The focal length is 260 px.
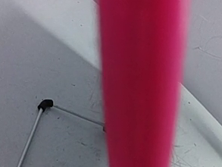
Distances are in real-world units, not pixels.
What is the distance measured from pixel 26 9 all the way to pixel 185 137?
1.447 feet

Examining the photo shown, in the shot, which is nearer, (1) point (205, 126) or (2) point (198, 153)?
(2) point (198, 153)

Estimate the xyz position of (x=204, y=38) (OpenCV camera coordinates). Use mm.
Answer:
(269, -134, 714)

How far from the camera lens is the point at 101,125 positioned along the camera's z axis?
1.299 feet

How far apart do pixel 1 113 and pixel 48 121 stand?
6.8 centimetres

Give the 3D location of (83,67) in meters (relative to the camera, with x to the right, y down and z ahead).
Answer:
(-0.052, -0.030, 0.495)

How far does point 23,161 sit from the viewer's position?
27.3 cm

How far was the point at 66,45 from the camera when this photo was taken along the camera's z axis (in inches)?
20.55

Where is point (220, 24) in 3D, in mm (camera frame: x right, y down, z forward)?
(309, -175, 682)

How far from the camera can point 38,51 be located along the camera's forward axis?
1.471ft

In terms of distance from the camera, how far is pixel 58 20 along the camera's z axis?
0.585 metres

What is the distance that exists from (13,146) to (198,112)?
0.515m

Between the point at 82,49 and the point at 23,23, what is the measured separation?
135mm

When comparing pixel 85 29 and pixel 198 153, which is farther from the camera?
pixel 85 29

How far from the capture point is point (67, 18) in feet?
2.028

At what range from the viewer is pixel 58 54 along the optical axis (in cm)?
47.8

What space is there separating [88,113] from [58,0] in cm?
39.7

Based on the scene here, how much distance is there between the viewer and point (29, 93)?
35.9cm

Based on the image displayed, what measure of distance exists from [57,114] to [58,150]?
64 millimetres

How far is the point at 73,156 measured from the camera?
319 millimetres
